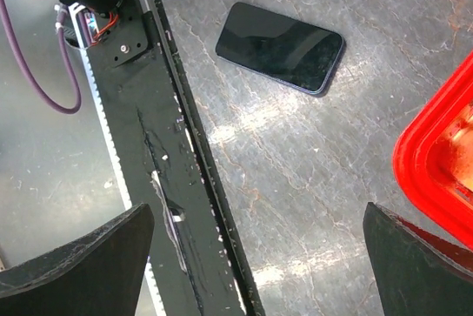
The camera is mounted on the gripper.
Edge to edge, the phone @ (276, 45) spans 69 mm.
